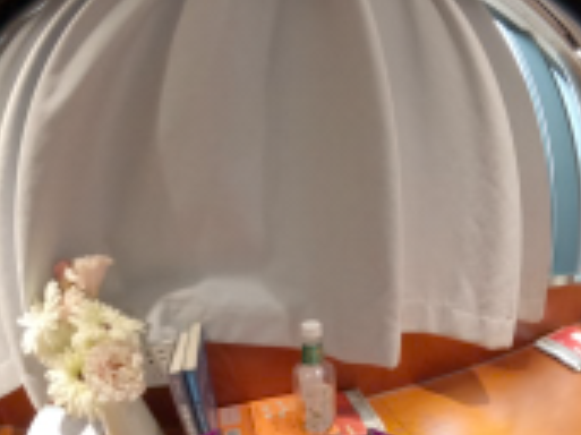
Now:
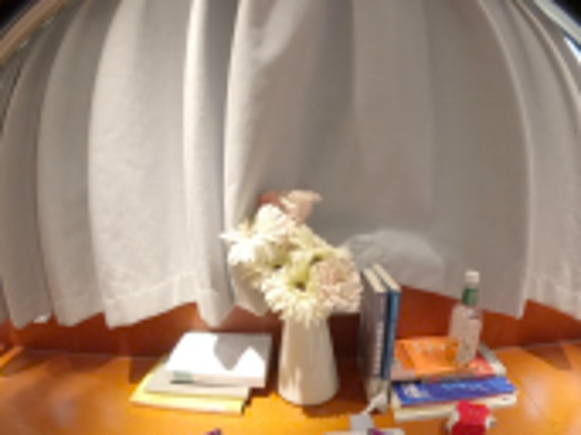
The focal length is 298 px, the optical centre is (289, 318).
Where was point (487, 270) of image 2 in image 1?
[341, 313]
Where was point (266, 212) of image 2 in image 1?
[49, 290]
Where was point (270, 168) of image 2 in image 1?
[64, 232]
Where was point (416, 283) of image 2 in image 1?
[252, 339]
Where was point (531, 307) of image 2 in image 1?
[423, 340]
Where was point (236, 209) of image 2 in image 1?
[25, 290]
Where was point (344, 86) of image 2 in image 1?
[149, 114]
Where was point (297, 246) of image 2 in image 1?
[75, 328]
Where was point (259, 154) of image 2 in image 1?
[44, 223]
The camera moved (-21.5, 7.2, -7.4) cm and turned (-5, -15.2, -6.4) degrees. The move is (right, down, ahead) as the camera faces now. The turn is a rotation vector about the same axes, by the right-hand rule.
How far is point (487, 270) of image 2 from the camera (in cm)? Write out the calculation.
Match in image 1: (341, 313)
Lens distortion: too large to triangulate
Depth ≈ 54.6 cm
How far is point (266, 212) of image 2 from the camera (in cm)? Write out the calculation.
Match in image 1: (49, 290)
Lens distortion: too large to triangulate
Depth ≈ 48.6 cm
